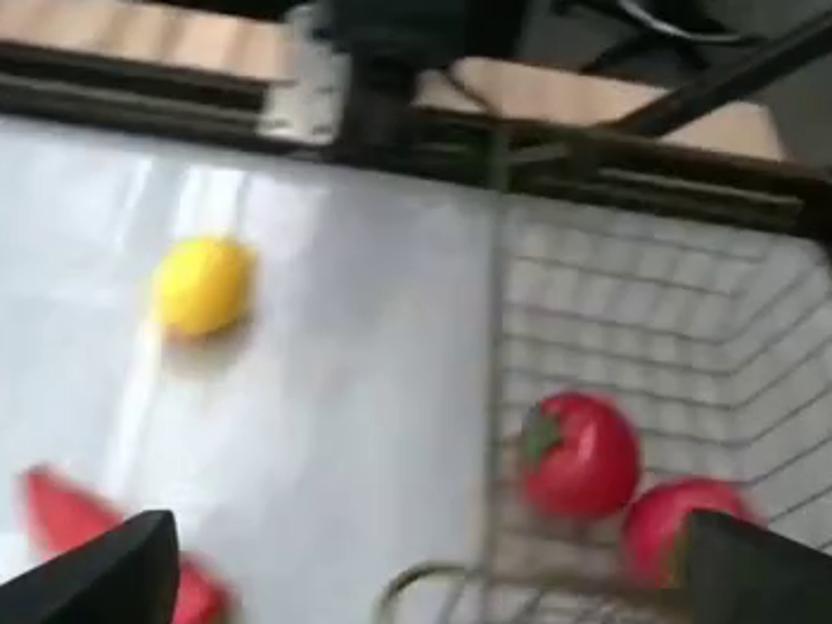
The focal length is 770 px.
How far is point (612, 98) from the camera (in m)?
0.672
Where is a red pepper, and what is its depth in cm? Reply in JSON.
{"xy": [74, 516], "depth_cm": 36.5}
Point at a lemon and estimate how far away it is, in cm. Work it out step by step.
Pixel: (200, 288)
Endpoints: (202, 238), (202, 335)
Size in pixels = 335 - 238 = 97 px
Actual size ≈ 5.6 cm
Distance from the camera = focal length · actual size / size in pixels = 770 · 5.6 / 97 = 44.5 cm
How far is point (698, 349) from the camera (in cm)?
51.2
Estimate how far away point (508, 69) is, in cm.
67.7
